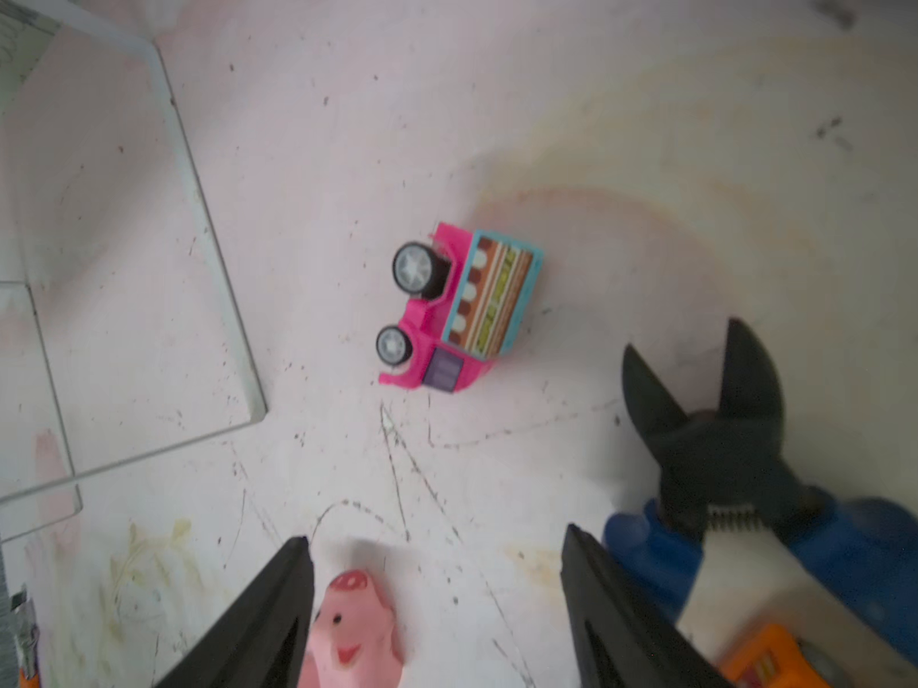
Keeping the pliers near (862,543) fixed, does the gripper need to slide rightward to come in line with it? Yes.
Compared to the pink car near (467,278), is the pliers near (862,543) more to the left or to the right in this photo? Right.
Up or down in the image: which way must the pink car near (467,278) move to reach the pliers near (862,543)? Down.
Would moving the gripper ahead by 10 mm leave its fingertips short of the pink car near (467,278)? Yes.
